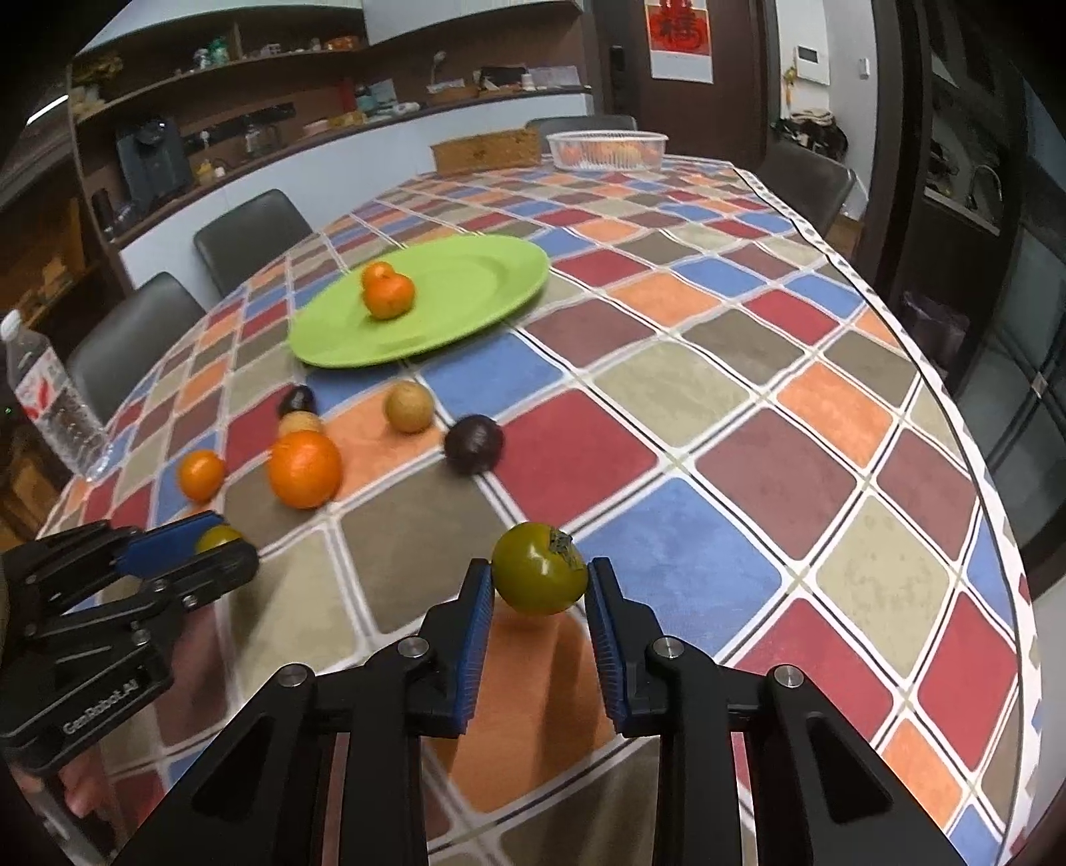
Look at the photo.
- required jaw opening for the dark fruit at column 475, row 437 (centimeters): 2.7
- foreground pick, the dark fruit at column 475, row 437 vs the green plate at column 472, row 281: dark fruit
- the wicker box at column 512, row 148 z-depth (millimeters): 752
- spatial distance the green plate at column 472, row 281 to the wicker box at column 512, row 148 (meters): 0.714
